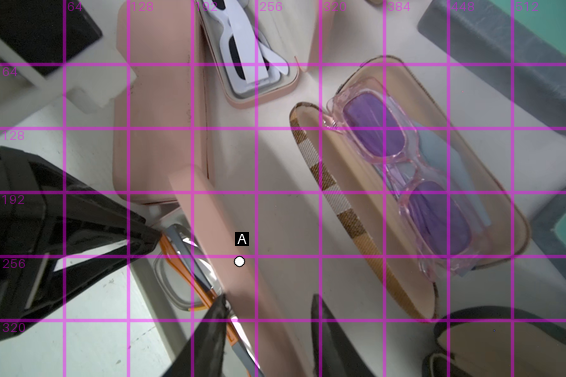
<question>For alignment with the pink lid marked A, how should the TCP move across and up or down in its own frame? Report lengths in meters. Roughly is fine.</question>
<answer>left by 0.01 m / up by 0.02 m</answer>
